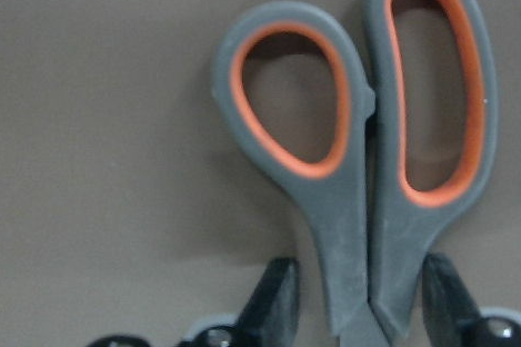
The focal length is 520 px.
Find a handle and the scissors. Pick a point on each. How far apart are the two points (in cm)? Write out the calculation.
Handle: at (411, 216), depth ≈ 14.4 cm
Scissors: at (369, 260), depth ≈ 14.6 cm
Offset in the image plane ≈ 1.7 cm
Depth offset = 14.6 - 14.4 = 0.2 cm
Total distance = sqrt(offset in the image plane^2 + depth offset^2) = sqrt(1.7^2 + 0.2^2) = 1.7 cm
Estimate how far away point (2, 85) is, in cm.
13.9
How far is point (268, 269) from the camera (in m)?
0.147
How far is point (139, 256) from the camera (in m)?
0.146
